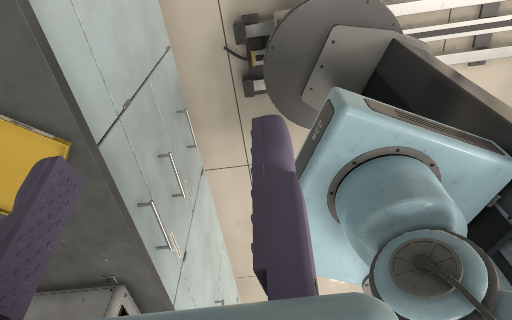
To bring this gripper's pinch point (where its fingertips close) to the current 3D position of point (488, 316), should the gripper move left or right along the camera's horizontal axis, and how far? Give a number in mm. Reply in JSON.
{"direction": "right", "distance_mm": 191}

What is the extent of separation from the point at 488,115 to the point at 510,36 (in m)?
0.93

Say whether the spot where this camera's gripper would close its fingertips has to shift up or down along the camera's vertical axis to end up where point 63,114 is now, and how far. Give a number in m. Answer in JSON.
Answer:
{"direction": "up", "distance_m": 0.059}

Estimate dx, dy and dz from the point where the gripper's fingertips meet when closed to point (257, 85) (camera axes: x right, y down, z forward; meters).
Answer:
(0.006, -0.276, 1.153)

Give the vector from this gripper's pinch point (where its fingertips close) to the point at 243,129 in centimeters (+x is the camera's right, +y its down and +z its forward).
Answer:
(-5.3, -12.2, 130.4)

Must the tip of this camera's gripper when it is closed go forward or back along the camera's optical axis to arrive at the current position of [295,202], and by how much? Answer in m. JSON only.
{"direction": "back", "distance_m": 0.034}

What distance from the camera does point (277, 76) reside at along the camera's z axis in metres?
1.04

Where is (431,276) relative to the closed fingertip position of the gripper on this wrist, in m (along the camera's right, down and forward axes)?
(0.167, 0.119, 0.197)

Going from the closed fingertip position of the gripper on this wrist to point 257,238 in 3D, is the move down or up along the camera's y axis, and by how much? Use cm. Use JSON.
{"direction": "down", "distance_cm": 2.8}

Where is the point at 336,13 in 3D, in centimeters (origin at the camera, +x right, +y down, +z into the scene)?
(22.6, -41.2, 93.5)

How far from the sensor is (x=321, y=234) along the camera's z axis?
21.59 inches

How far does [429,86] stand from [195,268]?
0.88 metres

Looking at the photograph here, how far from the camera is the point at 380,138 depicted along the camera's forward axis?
17.60 inches

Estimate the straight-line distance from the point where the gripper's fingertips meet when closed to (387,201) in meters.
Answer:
0.32

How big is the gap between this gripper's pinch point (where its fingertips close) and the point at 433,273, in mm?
286

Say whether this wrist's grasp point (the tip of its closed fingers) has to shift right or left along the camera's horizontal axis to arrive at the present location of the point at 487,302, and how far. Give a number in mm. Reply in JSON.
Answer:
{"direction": "right", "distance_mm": 203}

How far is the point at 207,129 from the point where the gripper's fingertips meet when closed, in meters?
1.32

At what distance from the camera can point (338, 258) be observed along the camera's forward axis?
58.2 centimetres

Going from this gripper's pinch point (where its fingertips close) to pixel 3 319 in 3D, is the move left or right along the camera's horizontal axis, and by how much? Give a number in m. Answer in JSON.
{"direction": "left", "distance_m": 0.071}
